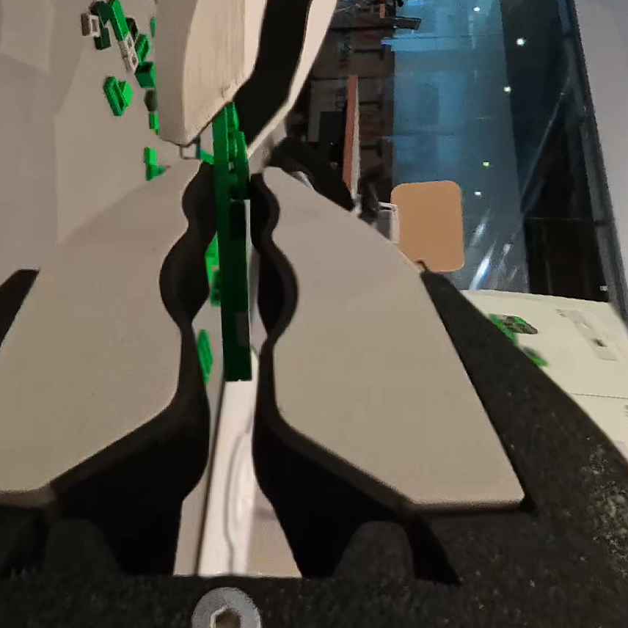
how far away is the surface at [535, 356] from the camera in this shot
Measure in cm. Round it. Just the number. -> 51
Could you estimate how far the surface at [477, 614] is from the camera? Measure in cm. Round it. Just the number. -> 6
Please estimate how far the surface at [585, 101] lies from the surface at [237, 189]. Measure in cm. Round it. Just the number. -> 548
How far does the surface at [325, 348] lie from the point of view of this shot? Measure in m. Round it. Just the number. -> 0.08
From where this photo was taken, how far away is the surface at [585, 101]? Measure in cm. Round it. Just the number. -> 486
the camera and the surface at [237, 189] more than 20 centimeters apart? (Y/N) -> N.
